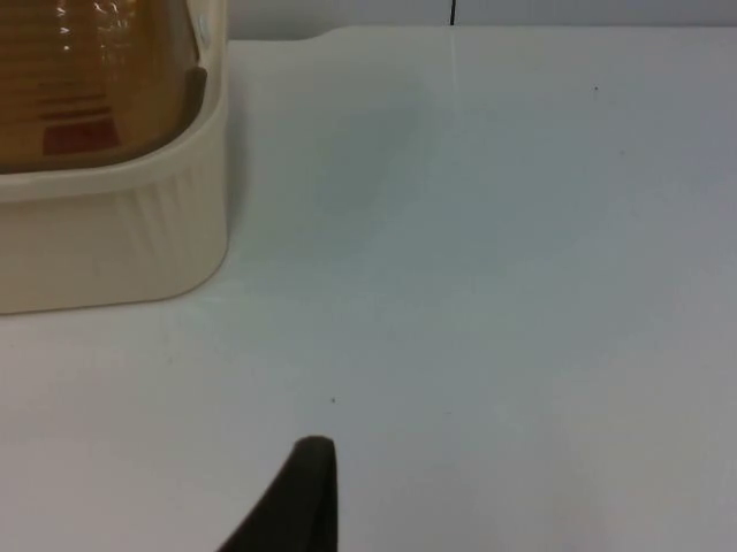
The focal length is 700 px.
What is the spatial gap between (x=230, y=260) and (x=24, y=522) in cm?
21.5

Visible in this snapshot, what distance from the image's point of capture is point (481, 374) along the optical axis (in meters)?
0.45

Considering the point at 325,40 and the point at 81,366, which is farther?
the point at 325,40

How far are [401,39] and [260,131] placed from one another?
0.646ft

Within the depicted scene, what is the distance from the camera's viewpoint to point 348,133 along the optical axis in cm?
61.1

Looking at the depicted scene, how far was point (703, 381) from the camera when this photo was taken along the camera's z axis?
44.7cm

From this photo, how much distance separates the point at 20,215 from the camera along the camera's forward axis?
0.39 meters

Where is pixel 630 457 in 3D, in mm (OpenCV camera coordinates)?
(153, 94, 412)

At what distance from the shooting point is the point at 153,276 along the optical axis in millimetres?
464

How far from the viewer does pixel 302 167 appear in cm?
58.1

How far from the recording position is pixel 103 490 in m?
0.40

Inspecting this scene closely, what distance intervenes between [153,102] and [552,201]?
31.1 centimetres

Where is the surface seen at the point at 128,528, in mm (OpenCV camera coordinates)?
(-129, 126, 382)

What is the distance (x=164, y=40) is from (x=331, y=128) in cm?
22.6

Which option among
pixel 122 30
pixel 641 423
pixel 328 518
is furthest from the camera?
pixel 641 423

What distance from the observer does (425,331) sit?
47.0 cm

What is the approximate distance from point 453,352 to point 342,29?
415 mm

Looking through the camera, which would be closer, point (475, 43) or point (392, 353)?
point (392, 353)

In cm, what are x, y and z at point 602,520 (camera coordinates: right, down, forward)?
(12.9, 12.3, 38.7)

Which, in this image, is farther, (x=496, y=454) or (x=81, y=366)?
(x=81, y=366)

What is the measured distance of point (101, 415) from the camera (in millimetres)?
428

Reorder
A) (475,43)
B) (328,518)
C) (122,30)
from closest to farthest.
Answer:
(328,518) < (122,30) < (475,43)

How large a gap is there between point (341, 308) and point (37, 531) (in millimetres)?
223
